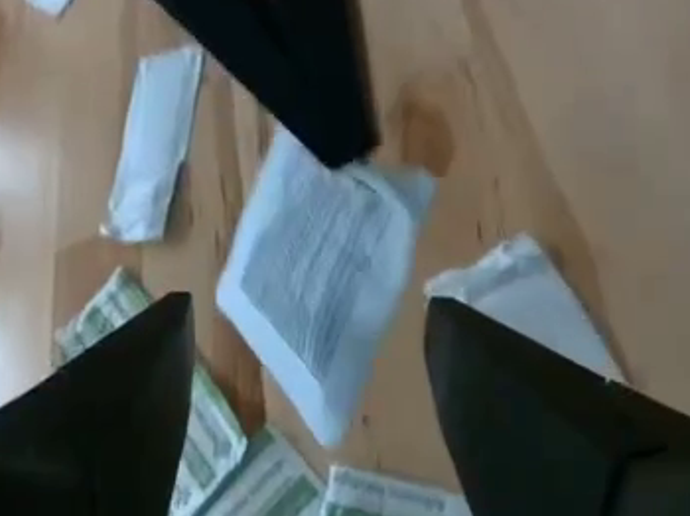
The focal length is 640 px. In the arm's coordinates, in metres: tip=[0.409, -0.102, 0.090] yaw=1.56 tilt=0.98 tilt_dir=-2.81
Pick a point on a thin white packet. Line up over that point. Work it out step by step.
Thin white packet: at (312, 282)
Going straight down, the gripper lands at: (321, 333)
Offset right in the picture ≈ 0.000 m
Offset up in the picture ≈ 0.009 m
Picture right, in the arm's axes = (cos(yaw), sin(yaw)) = (cos(1.56), sin(1.56)) = (0.011, 1.000)
Picture up, in the arm's axes = (-sin(yaw), cos(yaw)) = (-1.000, 0.011)
Move = offset right × picture right + offset up × picture up = 0.000 × (0.011, 1.000) + 0.009 × (-1.000, 0.011) = (-0.009, 0.000) m
Goal = tip + move = (0.409, -0.102) + (-0.009, 0.000) = (0.400, -0.102) m
Length of the move = √((-0.009)² + 0.000²) = 0.009 m
Lined up already (within 0.02 m)? 0.009 < 0.02, so yes
